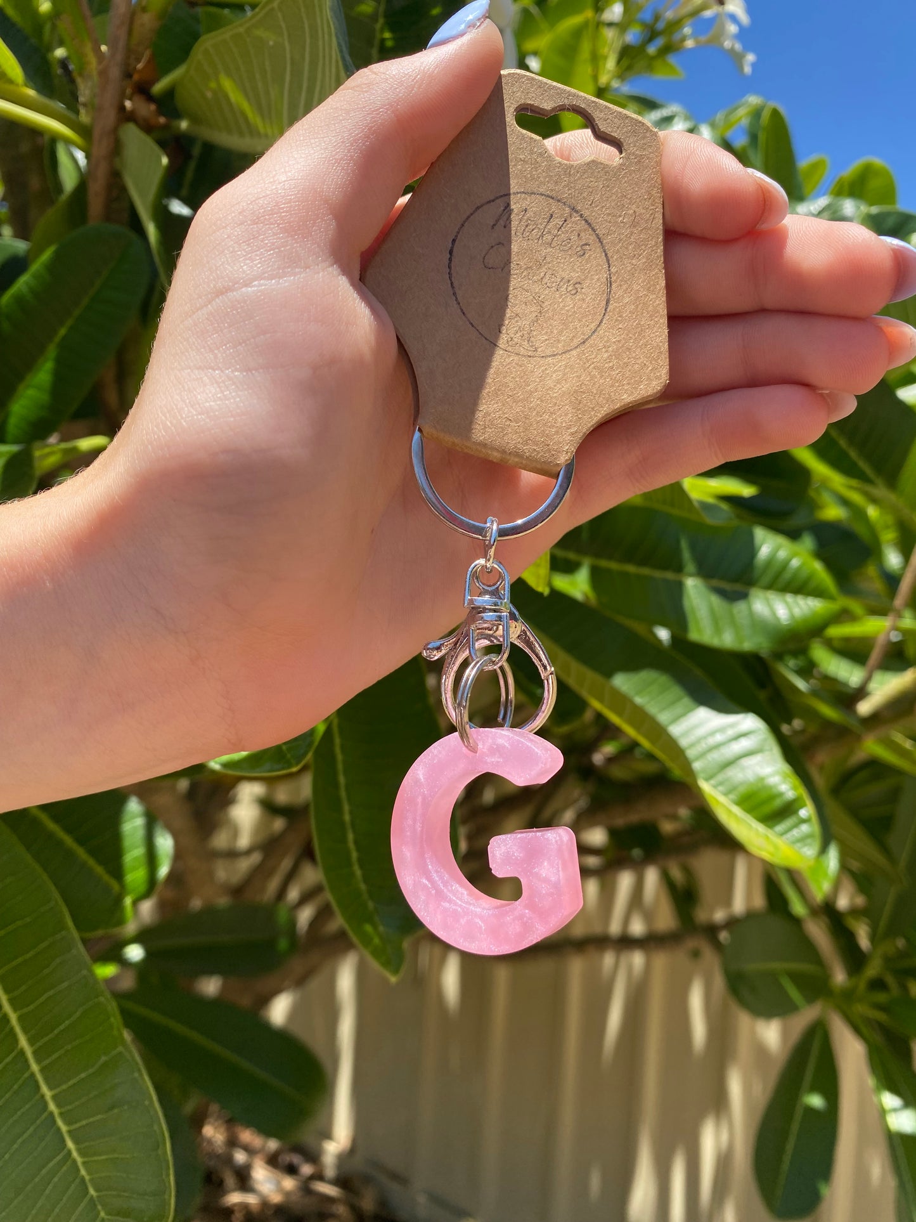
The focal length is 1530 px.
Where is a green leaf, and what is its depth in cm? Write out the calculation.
Pixel: (370, 804)
Edge pixels: (359, 943), (381, 680)
Apparent size = sqrt((381 - 359)^2 + (943 - 680)^2) = 264 px
Physical size ≈ 6.7 cm
Depth = focal length * physical size / apparent size = 1530 * 6.7 / 264 = 38.8 cm
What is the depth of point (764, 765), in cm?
35.9
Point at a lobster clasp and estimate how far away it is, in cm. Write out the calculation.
Pixel: (489, 611)
Edge pixels: (485, 560), (492, 668)
Apparent size = sqrt((492 - 485)^2 + (668 - 560)^2) = 108 px
Physical size ≈ 2.0 cm
Depth = focal length * physical size / apparent size = 1530 * 2.0 / 108 = 28.3 cm
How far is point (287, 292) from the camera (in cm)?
27.8
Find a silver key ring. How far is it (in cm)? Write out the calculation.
Pixel: (485, 526)
Edge pixels: (420, 489), (554, 512)
Apparent size = sqrt((554 - 420)^2 + (512 - 489)^2) = 136 px
Physical size ≈ 2.6 cm
Depth = focal length * physical size / apparent size = 1530 * 2.6 / 136 = 29.2 cm
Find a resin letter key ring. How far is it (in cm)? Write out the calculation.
Pixel: (516, 395)
Edge pixels: (474, 951), (541, 77)
Apparent size = sqrt((541 - 474)^2 + (951 - 77)^2) = 877 px
Physical size ≈ 17.0 cm
Depth = focal length * physical size / apparent size = 1530 * 17.0 / 877 = 29.7 cm
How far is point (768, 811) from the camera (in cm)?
35.2
